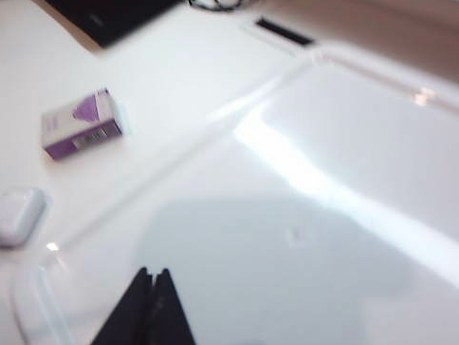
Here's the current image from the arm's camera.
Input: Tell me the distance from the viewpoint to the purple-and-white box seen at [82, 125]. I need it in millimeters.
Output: Maybe 425 millimeters.
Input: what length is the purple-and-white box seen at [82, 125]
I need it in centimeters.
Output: Roughly 7.9 centimeters at its longest.
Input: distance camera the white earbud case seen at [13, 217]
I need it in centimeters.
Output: Depth: 37.1 centimeters.
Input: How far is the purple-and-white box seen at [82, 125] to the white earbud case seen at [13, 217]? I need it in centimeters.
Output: About 10.4 centimeters apart.
